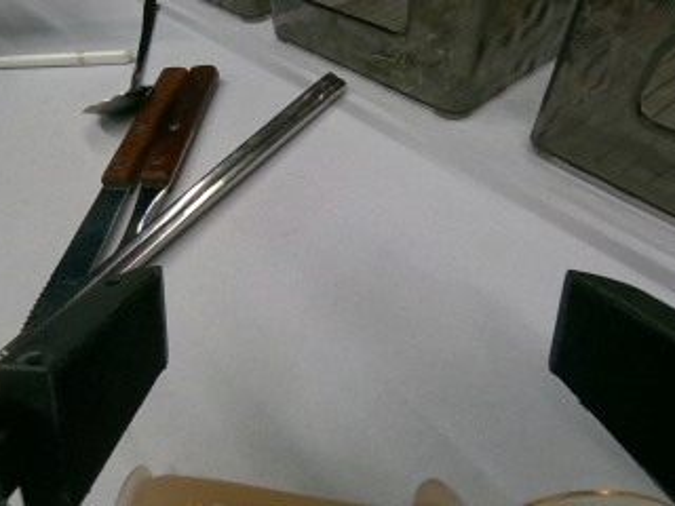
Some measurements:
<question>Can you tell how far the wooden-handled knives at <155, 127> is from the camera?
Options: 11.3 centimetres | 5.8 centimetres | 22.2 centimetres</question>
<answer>22.2 centimetres</answer>
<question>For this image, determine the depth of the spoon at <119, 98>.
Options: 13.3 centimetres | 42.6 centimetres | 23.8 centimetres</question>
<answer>23.8 centimetres</answer>
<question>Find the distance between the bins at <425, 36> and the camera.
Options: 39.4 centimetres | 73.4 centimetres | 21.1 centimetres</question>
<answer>21.1 centimetres</answer>
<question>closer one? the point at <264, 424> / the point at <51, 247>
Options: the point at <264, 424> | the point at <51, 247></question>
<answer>the point at <264, 424></answer>
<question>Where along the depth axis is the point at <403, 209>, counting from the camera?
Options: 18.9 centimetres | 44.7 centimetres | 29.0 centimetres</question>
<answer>18.9 centimetres</answer>
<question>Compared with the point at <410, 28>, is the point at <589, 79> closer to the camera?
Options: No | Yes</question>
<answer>Yes</answer>
